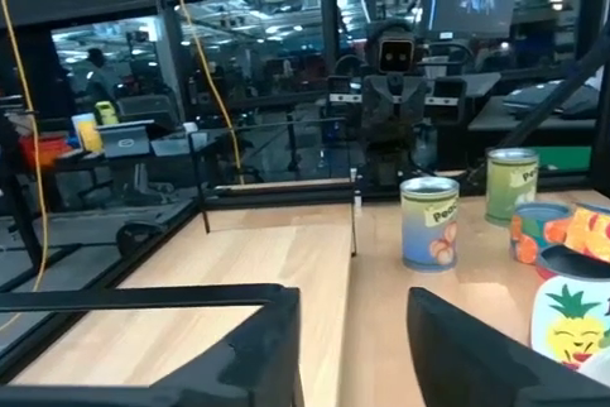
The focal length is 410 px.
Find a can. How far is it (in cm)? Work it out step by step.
Location: (430, 194)
Edges: (429, 177), (429, 271)
Apparent size = 271 − 177 = 94 px
Physical size ≈ 11.3 cm
Depth = focal length × physical size ÷ apparent size = 410 × 11.3 ÷ 94 = 49.3 cm
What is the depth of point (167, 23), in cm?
308.9
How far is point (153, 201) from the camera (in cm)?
315.2
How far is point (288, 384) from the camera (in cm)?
8.6
